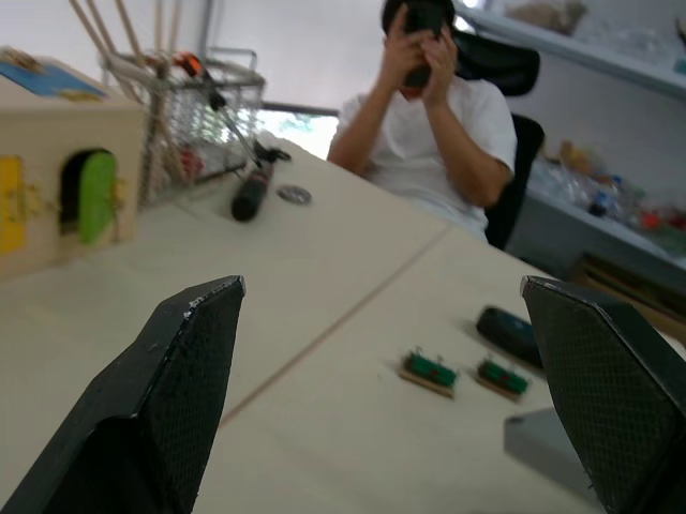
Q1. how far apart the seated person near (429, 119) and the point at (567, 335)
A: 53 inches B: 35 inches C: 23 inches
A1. B

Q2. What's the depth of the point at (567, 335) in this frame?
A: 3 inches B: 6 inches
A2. A

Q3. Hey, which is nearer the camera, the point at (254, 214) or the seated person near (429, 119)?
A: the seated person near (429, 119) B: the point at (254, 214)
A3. B

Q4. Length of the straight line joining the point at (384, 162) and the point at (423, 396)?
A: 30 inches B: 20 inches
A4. A

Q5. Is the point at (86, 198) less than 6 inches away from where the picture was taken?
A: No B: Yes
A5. A

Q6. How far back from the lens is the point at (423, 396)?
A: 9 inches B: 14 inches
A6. B

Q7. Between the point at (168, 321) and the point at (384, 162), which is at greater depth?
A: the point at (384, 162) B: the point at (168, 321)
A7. A

